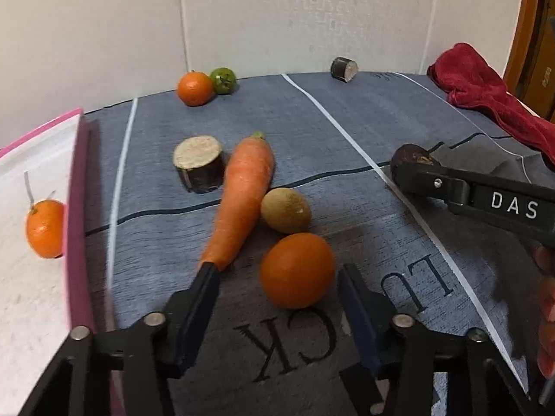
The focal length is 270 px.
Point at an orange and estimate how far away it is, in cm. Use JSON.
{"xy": [298, 271], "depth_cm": 10.9}
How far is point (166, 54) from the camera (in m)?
0.265
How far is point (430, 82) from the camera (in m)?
0.365
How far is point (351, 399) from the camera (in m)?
0.090
